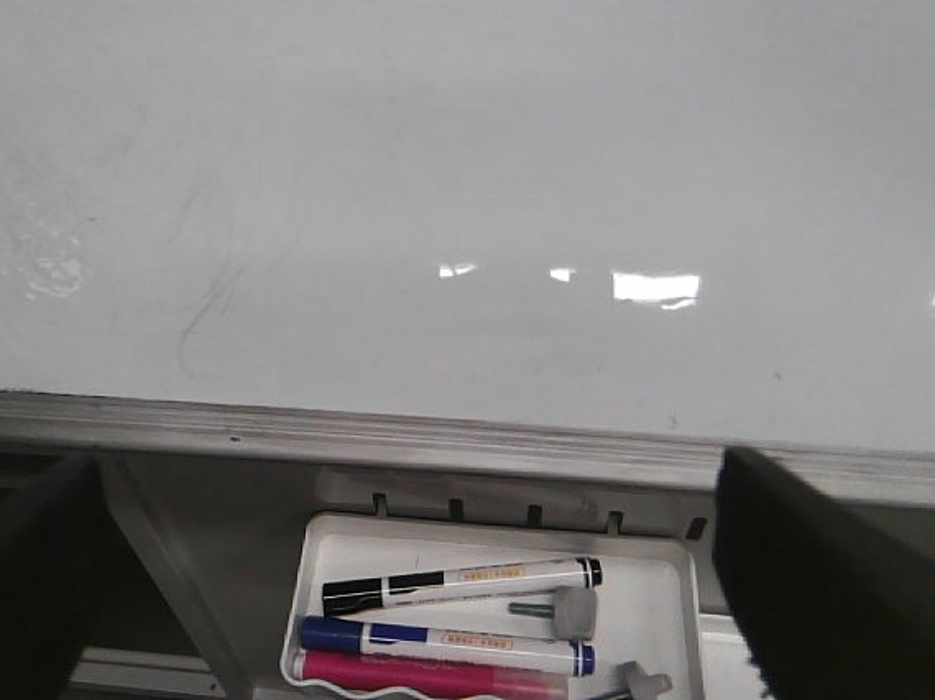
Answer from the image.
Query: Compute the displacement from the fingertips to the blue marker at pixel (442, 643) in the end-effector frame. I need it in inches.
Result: Relative to the jaws and in their own frame, the blue marker at pixel (442, 643) is 0.6 inches right, 8.9 inches down and 8.1 inches forward.
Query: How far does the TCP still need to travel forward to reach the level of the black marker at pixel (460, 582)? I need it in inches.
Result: In the pointing direction, the distance still to close between the jaws and the black marker at pixel (460, 582) is 9.1 inches.
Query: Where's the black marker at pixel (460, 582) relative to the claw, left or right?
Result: With respect to the fingers, the black marker at pixel (460, 582) is located on the right.
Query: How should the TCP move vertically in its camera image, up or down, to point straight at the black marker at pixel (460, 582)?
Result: In the wrist camera frame, the gripper points at the black marker at pixel (460, 582) by going down.
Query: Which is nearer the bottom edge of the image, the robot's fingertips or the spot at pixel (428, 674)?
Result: The spot at pixel (428, 674) is nearer the bottom of the image than the robot's fingertips.
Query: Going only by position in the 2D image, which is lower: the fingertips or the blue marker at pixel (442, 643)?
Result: The blue marker at pixel (442, 643) is lower in the 2D image.
